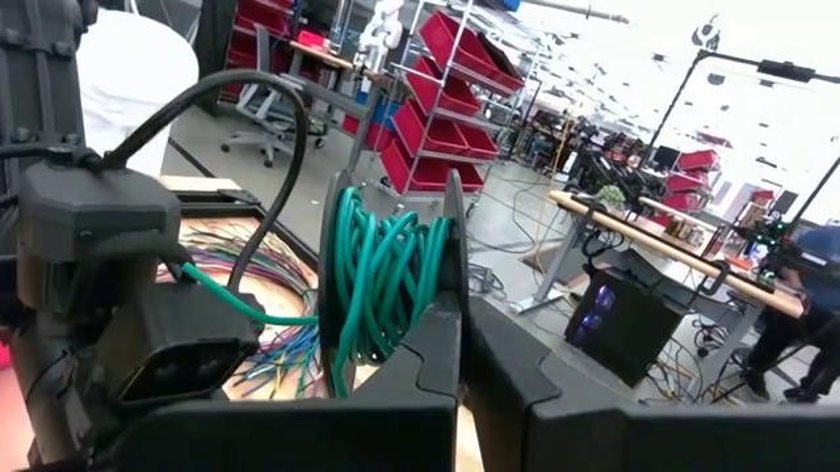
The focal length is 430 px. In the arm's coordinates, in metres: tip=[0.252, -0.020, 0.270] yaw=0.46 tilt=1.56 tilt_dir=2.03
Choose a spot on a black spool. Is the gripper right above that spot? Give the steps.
Black spool: pixel (453, 262)
Where the gripper would land: (462, 310)
Gap right in the picture ≈ -0.006 m
Gap up in the picture ≈ 0.004 m
Picture right, in the arm's axes = (cos(yaw), sin(yaw)) = (cos(0.46), sin(0.46)) = (0.896, 0.444)
Picture up, in the arm's axes = (-sin(yaw), cos(yaw)) = (-0.444, 0.896)
Move = gap right × picture right + gap up × picture up = -0.006 × (0.896, 0.444) + 0.004 × (-0.444, 0.896) = (-0.007, 0.001) m
New position = tip + move = (0.252, -0.020) + (-0.007, 0.001) = (0.245, -0.019) m
Length of the move = √((-0.007)² + 0.001²) = 0.007 m
Lined up (within 0.02 m)? 0.007 < 0.02, so yes
